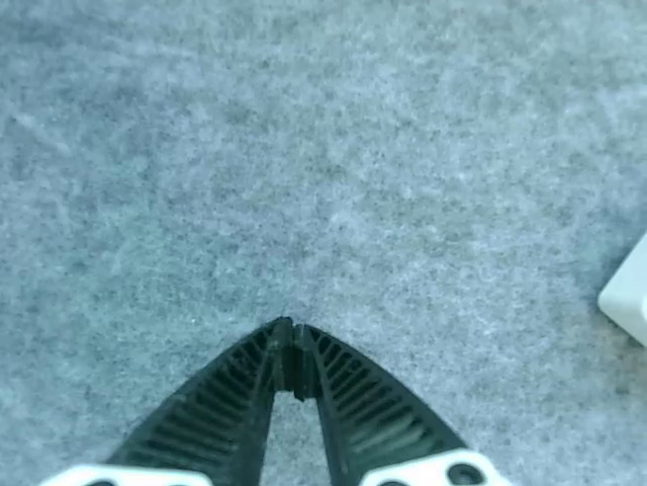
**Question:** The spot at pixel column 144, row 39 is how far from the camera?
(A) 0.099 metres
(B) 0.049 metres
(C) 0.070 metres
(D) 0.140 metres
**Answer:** D

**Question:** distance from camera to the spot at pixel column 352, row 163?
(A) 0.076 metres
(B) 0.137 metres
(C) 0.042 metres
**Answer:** B

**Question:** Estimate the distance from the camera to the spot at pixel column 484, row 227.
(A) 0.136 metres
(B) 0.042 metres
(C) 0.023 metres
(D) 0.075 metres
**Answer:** A

